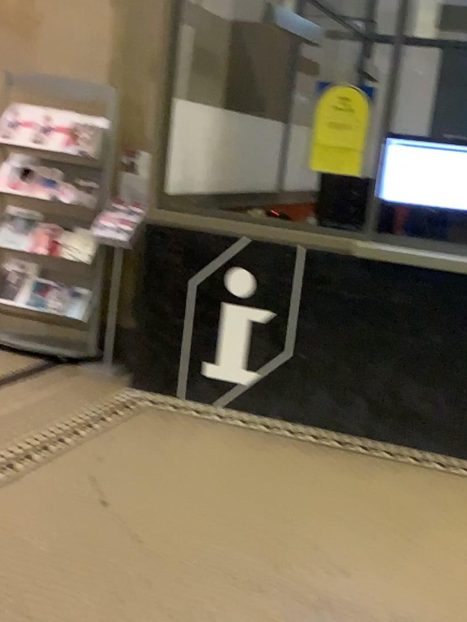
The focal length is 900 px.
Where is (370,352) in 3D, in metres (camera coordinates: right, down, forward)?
(0.68, 0.21, 4.41)

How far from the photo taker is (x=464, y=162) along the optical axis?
4.40 m

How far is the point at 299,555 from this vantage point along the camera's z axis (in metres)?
3.13

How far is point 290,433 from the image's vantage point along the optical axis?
4.50 metres

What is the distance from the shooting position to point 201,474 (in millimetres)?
3814

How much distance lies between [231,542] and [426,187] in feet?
7.03

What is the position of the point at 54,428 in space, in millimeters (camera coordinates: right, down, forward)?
(-824, 544, 4177)

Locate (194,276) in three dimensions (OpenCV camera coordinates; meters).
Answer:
(-0.21, -0.18, 4.73)

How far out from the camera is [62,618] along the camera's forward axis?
257 cm

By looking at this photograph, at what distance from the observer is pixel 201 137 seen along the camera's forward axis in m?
5.01

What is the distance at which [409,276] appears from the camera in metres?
4.29

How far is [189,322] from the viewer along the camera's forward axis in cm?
478

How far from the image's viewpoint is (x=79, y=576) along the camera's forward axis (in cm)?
282
